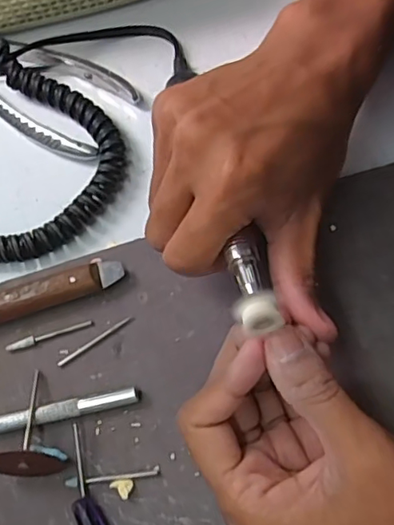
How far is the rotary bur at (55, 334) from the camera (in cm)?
27.7
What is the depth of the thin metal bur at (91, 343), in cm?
27.6
